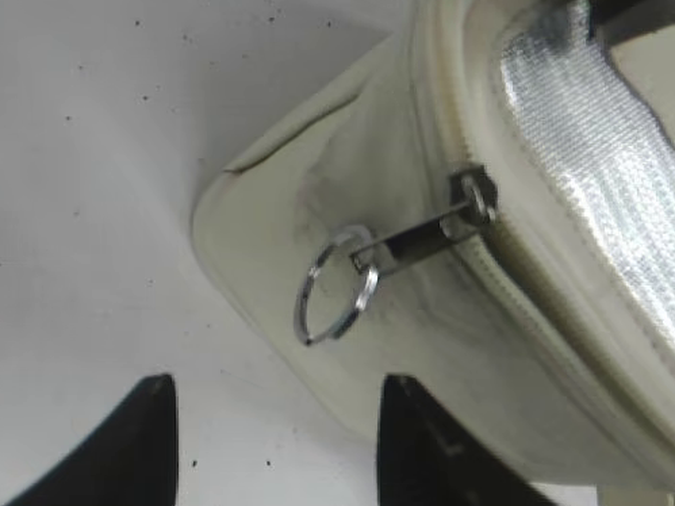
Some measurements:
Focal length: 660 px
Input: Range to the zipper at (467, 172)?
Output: 0.135 m
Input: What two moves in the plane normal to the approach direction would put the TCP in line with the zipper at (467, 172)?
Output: right 0.039 m, up 0.038 m
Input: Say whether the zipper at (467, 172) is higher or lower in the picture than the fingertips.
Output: higher
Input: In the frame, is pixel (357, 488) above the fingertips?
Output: no
